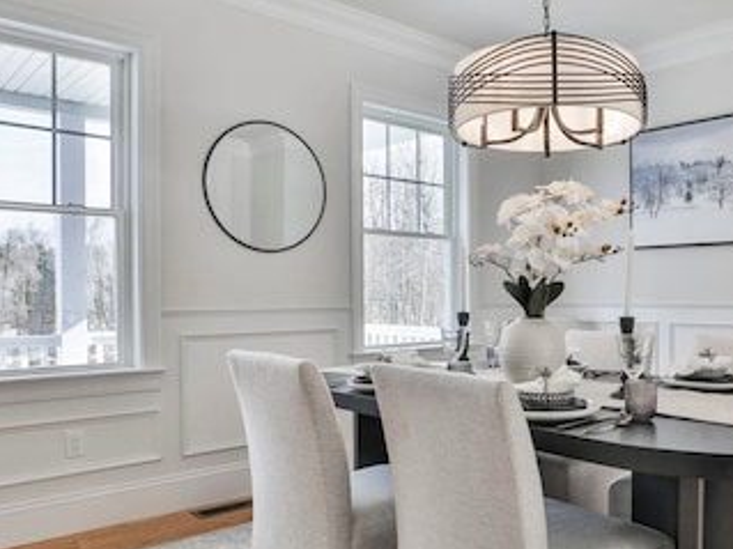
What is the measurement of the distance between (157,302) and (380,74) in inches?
74.4

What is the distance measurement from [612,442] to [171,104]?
9.66 feet

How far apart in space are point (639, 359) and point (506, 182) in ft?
10.8

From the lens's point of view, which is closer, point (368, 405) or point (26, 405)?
point (368, 405)

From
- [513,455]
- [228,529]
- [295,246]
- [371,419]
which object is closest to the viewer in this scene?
[513,455]

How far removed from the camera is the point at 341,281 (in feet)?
14.0

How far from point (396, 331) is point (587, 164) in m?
1.80

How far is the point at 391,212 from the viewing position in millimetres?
4552

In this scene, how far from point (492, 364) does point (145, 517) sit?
1.92m

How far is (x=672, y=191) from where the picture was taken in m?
4.34

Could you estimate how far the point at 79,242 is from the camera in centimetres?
361

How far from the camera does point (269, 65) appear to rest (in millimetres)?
4069

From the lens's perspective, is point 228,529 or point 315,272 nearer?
point 228,529

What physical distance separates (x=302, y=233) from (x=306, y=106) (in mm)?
702

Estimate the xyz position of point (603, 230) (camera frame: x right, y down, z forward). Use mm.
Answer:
(1657, -309, 4858)

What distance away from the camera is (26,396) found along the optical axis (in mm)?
3377

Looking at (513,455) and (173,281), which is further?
(173,281)

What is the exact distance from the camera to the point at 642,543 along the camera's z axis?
1575 millimetres

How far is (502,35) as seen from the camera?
4520 millimetres

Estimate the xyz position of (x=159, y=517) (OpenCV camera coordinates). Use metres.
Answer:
(-0.94, 1.15, 3.60)

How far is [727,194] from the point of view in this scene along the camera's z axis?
4.03 metres

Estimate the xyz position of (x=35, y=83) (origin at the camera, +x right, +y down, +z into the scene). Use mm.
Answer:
(-1385, -817, 3513)

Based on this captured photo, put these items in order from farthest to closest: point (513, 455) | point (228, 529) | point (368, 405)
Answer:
point (228, 529) > point (368, 405) > point (513, 455)
